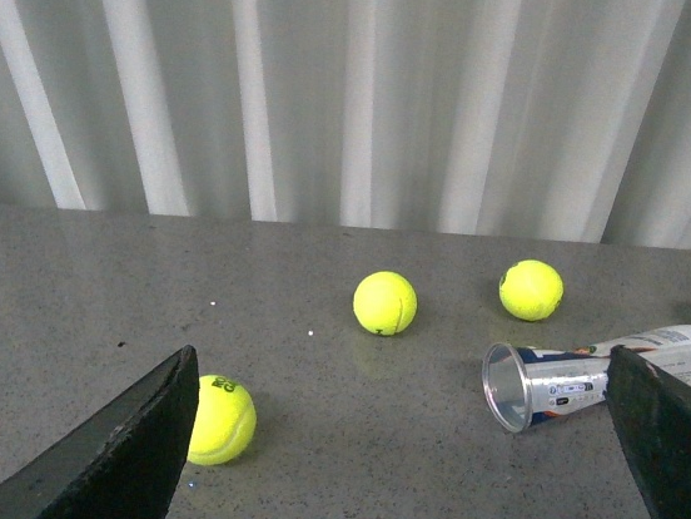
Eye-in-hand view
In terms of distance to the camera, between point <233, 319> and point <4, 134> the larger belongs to point <4, 134>.
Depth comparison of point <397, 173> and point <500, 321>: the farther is point <397, 173>.
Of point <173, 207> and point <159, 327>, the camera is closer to point <159, 327>.
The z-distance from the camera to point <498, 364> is 46.7 centimetres.
